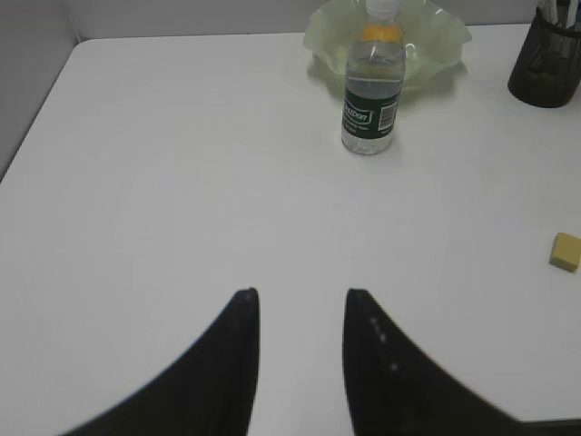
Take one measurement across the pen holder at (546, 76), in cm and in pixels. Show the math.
Physical size ≈ 9.4 cm
Edges: (535, 105), (565, 29)
Apparent size = √((565 - 535)² + (105 - 29)²) = 82 px
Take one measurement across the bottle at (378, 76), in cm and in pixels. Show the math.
Physical size ≈ 5.5 cm
Edges: (346, 74), (402, 78)
Apparent size = √((402 - 346)² + (78 - 74)²) = 56 px
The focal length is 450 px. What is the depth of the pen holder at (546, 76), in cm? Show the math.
Depth = focal length · physical size / apparent size = 450 · 9.4 / 82 = 51.6 cm
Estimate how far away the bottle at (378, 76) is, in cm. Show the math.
Depth = focal length · physical size / apparent size = 450 · 5.5 / 56 = 44.2 cm
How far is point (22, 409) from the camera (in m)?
0.33
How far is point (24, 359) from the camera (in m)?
0.35
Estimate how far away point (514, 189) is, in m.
0.47
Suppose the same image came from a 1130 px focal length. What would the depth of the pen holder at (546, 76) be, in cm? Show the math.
Depth = focal length · physical size / apparent size = 1130 · 9.4 / 82 = 129.5 cm
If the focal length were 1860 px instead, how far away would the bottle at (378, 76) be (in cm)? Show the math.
Depth = focal length · physical size / apparent size = 1860 · 5.5 / 56 = 182.7 cm
